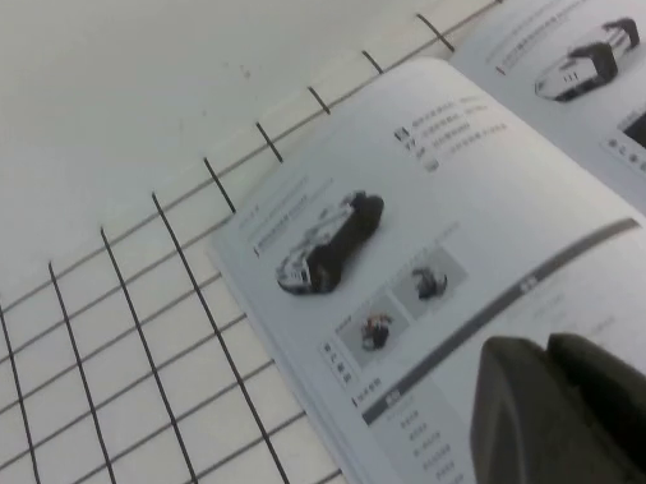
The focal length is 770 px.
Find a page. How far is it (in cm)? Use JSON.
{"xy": [498, 239], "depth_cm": 43.2}
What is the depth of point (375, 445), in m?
0.419
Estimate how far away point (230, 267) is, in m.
0.546
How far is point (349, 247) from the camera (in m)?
0.481
